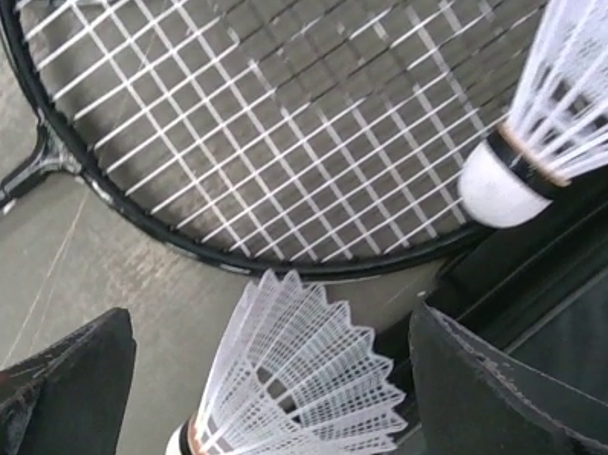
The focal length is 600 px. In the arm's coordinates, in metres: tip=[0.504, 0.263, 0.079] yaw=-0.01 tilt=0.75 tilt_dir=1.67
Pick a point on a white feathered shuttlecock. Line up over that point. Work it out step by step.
White feathered shuttlecock: at (272, 423)
Going straight down, the gripper lands at: (288, 283)
Error right in the image ≈ -0.003 m
Error up in the image ≈ -0.042 m
Image right, in the arm's axes = (cos(yaw), sin(yaw)) = (cos(-0.01), sin(-0.01)) = (1.000, -0.010)
Image up, in the arm's axes = (-sin(yaw), cos(yaw)) = (0.010, 1.000)
Move = error right · image right + error up · image up = -0.003 · (1.000, -0.010) + (-0.042) · (0.010, 1.000) = (-0.003, -0.042) m
Target = tip + move = (0.504, 0.263) + (-0.003, -0.042) = (0.501, 0.221) m
Length of the move = √((-0.003)² + (-0.042)²) = 0.042 m
Already lined up (within 0.02 m)? 0.042 ≥ 0.02, so no
